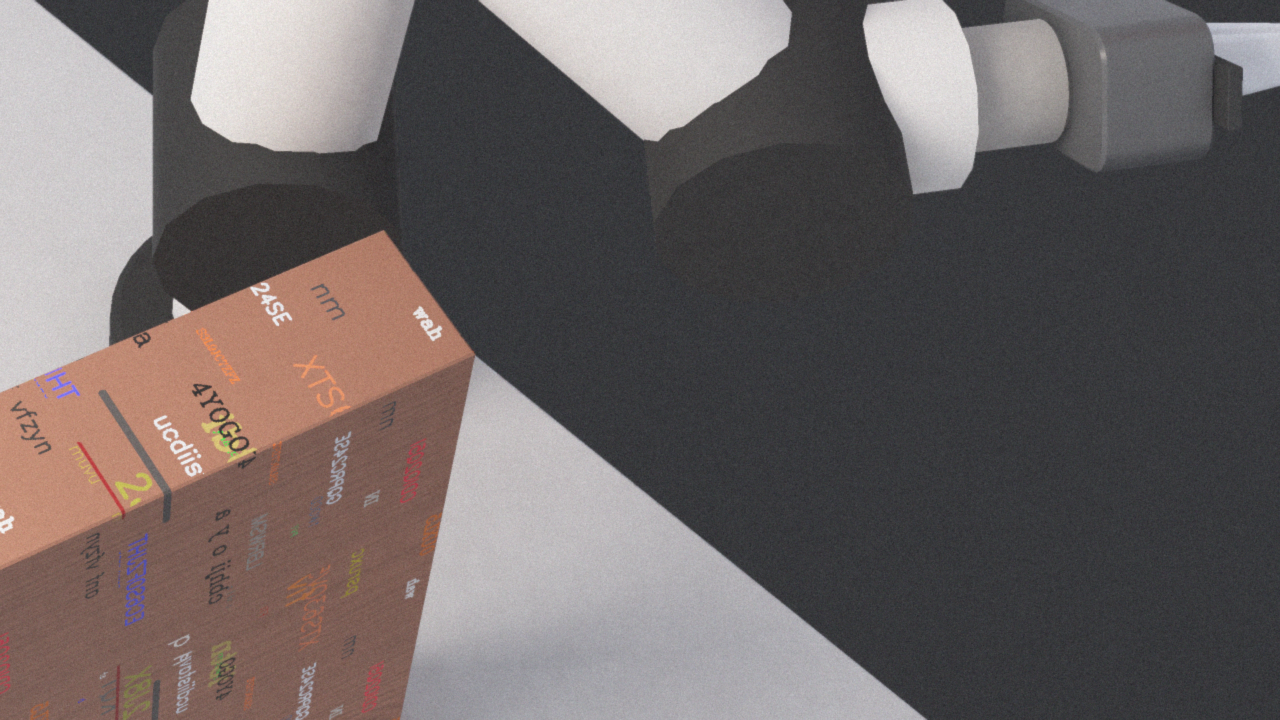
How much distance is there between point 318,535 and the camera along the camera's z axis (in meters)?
0.93

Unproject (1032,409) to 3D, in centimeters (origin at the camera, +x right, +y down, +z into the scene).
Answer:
(33.7, 4.2, 244.6)

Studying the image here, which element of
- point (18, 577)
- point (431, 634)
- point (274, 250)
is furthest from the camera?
point (431, 634)

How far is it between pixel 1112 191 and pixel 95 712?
1.80m

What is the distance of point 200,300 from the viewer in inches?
43.89

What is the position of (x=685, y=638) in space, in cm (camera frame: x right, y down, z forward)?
(1.9, 11.7, 119.8)

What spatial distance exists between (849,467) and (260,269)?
52.09 inches

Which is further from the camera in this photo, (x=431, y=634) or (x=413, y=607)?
(x=431, y=634)

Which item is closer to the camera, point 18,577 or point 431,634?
point 18,577

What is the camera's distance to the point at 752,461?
2.37m

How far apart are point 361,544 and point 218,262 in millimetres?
186

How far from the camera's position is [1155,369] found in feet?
8.18

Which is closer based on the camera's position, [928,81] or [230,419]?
[230,419]

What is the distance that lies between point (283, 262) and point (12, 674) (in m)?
0.26

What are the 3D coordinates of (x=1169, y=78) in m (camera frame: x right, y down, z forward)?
(0.196, -0.104, 1.058)

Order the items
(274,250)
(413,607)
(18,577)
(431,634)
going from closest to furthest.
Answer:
(18,577) → (413,607) → (274,250) → (431,634)

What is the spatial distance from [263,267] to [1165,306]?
1.56m

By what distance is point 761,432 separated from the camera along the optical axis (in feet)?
7.83

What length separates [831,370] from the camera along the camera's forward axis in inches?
95.84

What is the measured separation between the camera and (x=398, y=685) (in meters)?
1.07

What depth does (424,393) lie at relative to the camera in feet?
2.94

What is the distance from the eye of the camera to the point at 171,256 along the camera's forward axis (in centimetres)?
109.0

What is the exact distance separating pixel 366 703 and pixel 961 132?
30.6 cm
